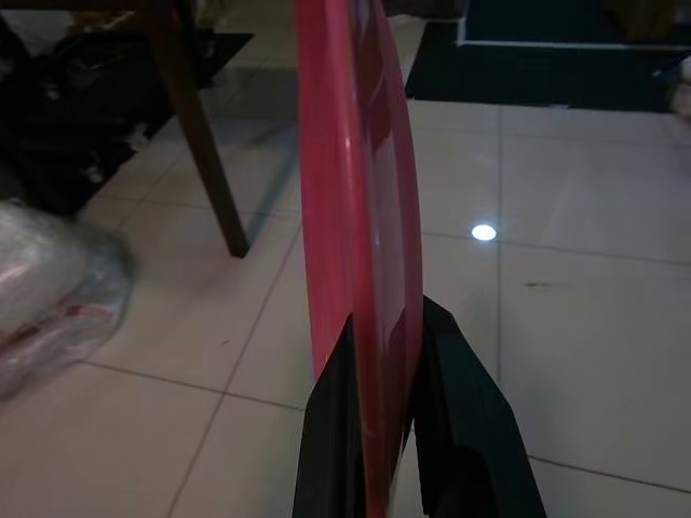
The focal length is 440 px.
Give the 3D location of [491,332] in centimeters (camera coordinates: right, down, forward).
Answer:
(33.7, 17.8, 102.7)

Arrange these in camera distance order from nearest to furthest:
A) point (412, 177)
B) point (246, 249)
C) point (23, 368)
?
point (412, 177) → point (23, 368) → point (246, 249)

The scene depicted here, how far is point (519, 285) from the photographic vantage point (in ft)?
3.643

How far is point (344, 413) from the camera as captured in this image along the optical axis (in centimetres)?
6.9

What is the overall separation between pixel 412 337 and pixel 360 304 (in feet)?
0.061

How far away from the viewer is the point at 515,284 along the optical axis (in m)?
1.114

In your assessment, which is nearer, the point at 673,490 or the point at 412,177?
the point at 412,177

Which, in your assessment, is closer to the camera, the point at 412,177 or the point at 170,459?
the point at 412,177

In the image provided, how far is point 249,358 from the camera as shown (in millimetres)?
1012

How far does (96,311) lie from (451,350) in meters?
1.171

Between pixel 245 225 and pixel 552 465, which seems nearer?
pixel 552 465

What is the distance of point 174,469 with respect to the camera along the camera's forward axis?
2.839 feet

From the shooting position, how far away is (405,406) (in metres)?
0.073

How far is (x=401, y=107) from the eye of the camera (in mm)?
89

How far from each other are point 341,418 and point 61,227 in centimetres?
119.1

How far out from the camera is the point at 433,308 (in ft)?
0.293

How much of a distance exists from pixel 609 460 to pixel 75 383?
1.135 meters

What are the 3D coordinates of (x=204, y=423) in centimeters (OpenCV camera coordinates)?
(-29.6, 34.8, 91.9)

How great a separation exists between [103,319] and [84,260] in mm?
150

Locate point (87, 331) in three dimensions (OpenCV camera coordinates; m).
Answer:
(-0.611, 0.178, 1.042)

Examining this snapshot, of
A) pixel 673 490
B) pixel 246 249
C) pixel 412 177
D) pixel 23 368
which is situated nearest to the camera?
pixel 412 177

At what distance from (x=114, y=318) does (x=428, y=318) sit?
3.837ft

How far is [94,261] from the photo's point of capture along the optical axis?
1.079m
